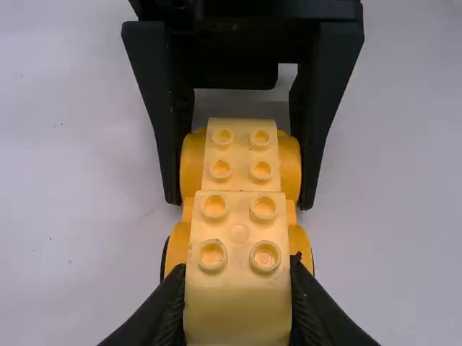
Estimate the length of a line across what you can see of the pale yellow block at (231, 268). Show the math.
True size ≈ 3.1 cm
Edges: (187, 268), (289, 268)
Size in the image = 289 − 187 = 102 px
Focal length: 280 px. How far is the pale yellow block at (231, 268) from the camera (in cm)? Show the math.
Distance from the camera = focal length × true size / size in the image = 280 × 3.1 / 102 = 8.5 cm
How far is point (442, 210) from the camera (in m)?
0.15
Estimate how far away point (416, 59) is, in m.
0.22
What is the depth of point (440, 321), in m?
0.12
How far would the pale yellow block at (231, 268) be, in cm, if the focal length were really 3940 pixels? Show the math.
Distance from the camera = focal length × true size / size in the image = 3940 × 3.1 / 102 = 119.7 cm
